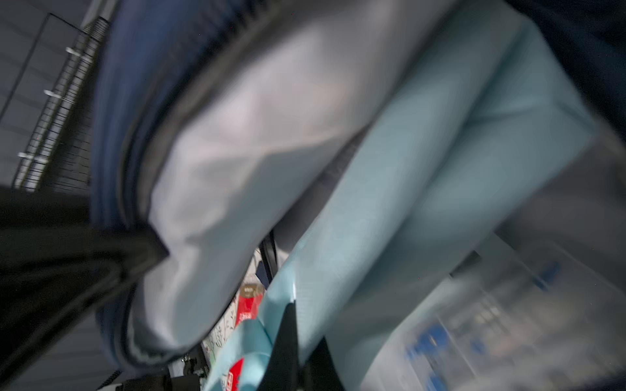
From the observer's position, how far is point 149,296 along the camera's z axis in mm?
89

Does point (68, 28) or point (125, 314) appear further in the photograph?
point (68, 28)

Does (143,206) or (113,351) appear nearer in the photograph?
(143,206)

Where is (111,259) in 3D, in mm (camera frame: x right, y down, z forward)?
(-57, 20, 66)

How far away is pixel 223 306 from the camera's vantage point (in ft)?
0.368

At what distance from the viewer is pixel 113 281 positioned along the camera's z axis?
70mm

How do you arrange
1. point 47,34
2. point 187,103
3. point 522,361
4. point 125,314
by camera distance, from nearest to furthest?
1. point 187,103
2. point 125,314
3. point 522,361
4. point 47,34

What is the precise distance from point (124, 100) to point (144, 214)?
3.2 centimetres

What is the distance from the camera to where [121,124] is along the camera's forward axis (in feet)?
0.157

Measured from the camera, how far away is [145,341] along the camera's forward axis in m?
0.103

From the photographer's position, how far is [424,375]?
0.184 metres

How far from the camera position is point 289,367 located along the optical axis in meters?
0.062

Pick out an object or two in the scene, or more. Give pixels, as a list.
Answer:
- light-blue pouch [423, 169]

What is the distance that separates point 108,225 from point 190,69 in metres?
0.050

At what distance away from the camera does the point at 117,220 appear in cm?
6.3

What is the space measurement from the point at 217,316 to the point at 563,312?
212 millimetres

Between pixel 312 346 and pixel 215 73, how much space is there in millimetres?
72

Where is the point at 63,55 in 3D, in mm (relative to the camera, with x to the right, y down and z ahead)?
(-485, -257, 444)
